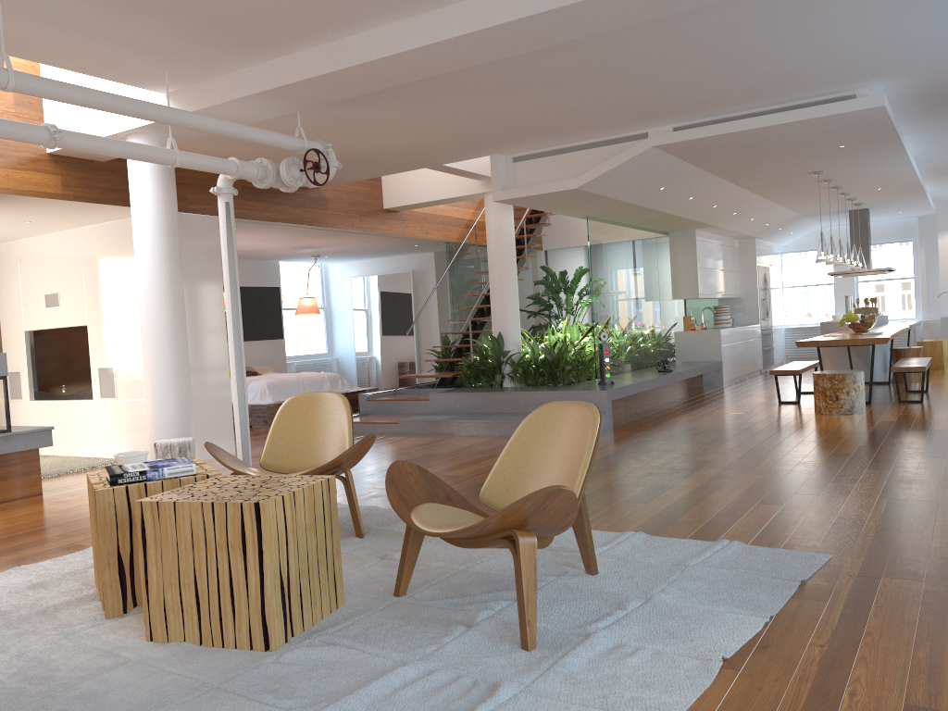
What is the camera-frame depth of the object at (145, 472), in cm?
349.4
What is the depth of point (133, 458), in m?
3.646
